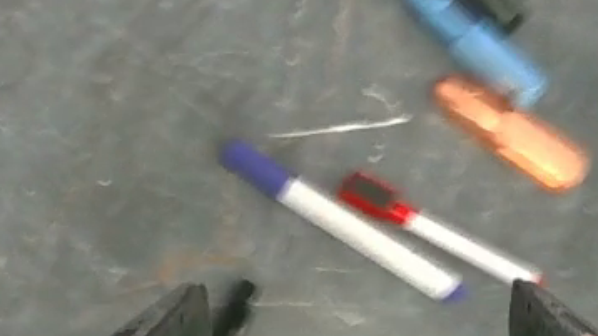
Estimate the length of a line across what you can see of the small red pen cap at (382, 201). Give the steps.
Real size ≈ 3.5 cm
Opposite edges: (343, 182), (412, 217)
Size in the image = √((412 − 343)² + (217 − 182)²) = 77 px
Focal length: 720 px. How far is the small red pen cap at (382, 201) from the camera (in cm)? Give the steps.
Depth = focal length × real size ÷ size in the image = 720 × 3.5 ÷ 77 = 32.7 cm
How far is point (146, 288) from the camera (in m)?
0.295
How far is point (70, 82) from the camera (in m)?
0.308
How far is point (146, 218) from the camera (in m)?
0.303
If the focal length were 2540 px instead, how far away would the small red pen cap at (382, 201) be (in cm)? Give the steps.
Depth = focal length × real size ÷ size in the image = 2540 × 3.5 ÷ 77 = 115.5 cm
